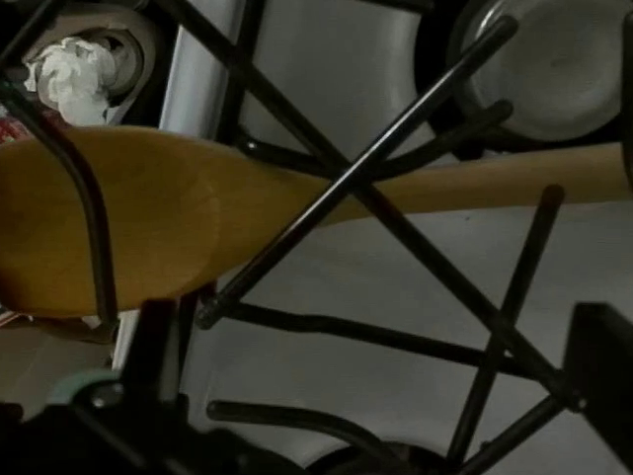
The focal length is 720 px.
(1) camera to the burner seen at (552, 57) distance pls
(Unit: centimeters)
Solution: 27.6 cm
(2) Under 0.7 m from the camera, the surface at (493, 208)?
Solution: yes
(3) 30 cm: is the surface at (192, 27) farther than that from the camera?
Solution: no
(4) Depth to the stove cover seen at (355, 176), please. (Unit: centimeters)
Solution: 22.8 cm
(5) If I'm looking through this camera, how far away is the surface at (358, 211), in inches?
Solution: 10.7 in
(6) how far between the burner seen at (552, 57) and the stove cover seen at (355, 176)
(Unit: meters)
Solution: 0.099 m
